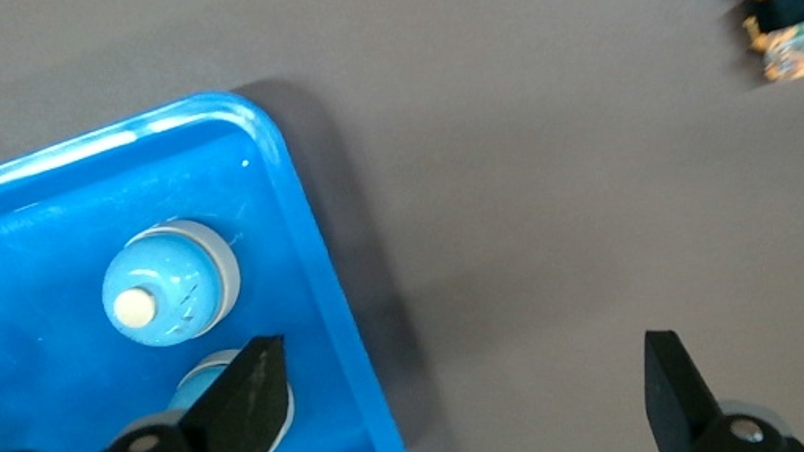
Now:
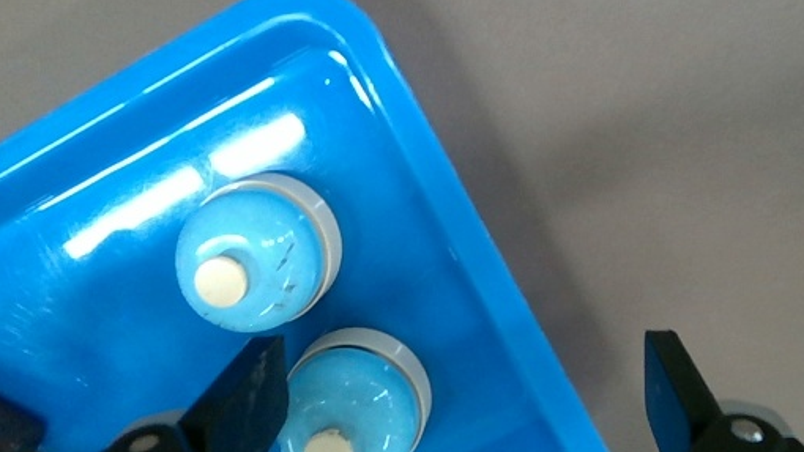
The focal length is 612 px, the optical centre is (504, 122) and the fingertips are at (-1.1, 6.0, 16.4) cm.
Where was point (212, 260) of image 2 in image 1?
[129, 290]
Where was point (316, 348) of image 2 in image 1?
[203, 365]
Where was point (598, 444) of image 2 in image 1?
out of view
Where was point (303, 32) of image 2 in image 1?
[222, 125]
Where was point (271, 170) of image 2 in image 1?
[191, 219]
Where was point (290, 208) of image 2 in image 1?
[199, 254]
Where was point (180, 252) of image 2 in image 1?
[107, 279]
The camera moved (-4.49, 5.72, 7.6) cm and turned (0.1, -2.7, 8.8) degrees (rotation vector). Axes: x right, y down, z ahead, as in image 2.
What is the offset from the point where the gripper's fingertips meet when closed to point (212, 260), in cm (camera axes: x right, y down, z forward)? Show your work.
Same point in image 1: (129, 290)
Lens distortion: small
Corrected for the turn = (129, 290) rotated by (-0.1, 2.7, -8.8) degrees = (196, 339)
Parallax in y = 339 - 260 = 79 px
Pixels from centre = 339 - 122 = 217 px
Depth = (focal length × move down - pixels from centre × move ahead) / parallax = (612 × 5.72 - 217 × 7.6) / 79 = (3500.64 - 1649.2) / 79 = 1851.44 / 79 = 23.4 cm
Right of the camera = (x - centre x) × depth / focal length = (212 - 504) × 23.4 / 612 = -11.2 cm
Down from the camera = (y - centre y) × depth / focal length = (260 - 122) × 23.4 / 612 = 5.3 cm
Offset = (right, down, depth) - fingertips = (-11.2, 5.3, 23.4) - (-1.1, 6.0, 16.4) = (-10.1, -0.7, 7.0) cm
Is that point where the fingertips would close? no
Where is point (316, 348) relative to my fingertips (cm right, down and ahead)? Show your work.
Same point in image 1: (203, 365)
Lens distortion: small
Corrected for the turn = (203, 365) rotated by (-0.1, 2.7, -8.8) degrees = (277, 402)
Parallax in y = 402 - 348 = 54 px
Pixels from centre = 402 - 122 = 280 px
Depth = (focal length × move down - pixels from centre × move ahead) / parallax = (612 × 5.72 - 280 × 7.6) / 54 = (3500.64 - 2128) / 54 = 1372.64 / 54 = 25.4 cm
Right of the camera ≈ -7.9 cm
Down from the camera ≈ 9.5 cm
Offset = (right, down, depth) - fingertips = (-7.9, 9.5, 25.4) - (-1.1, 6.0, 16.4) = (-6.8, 3.5, 9.0) cm
Is that point where the fingertips would close? no
